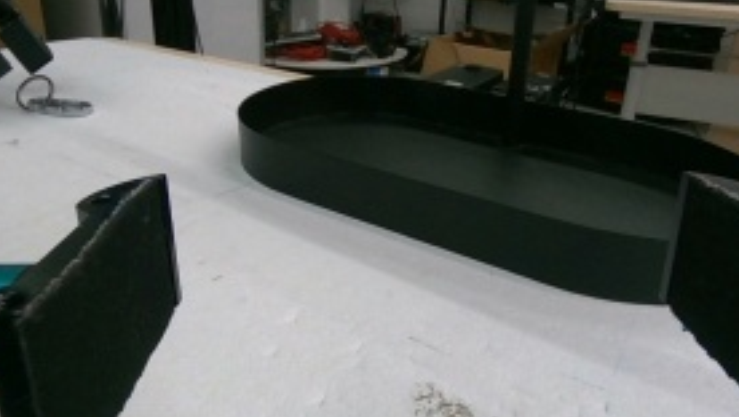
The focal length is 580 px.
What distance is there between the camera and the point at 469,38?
2674 millimetres

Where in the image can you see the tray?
(488, 193)

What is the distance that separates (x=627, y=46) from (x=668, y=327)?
2.60m

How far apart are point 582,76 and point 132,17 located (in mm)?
1950

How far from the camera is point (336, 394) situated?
0.18 metres

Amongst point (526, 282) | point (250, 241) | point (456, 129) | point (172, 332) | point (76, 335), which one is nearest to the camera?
point (76, 335)

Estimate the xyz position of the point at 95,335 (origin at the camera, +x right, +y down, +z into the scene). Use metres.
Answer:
(-0.034, 0.016, 0.073)

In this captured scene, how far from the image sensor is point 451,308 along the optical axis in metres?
0.23

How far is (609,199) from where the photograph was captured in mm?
319

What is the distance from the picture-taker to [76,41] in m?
0.67

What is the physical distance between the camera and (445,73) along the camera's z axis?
184.6 cm

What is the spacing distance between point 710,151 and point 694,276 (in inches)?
10.35

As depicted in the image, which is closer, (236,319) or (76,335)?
(76,335)

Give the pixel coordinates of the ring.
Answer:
[57,102]

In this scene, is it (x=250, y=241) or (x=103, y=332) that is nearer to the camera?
(x=103, y=332)

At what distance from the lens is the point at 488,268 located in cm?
25.2

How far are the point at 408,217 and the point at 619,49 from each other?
2.59 m

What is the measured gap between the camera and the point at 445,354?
202 mm

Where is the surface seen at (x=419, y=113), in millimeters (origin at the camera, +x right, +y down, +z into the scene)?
(35, -69, 417)
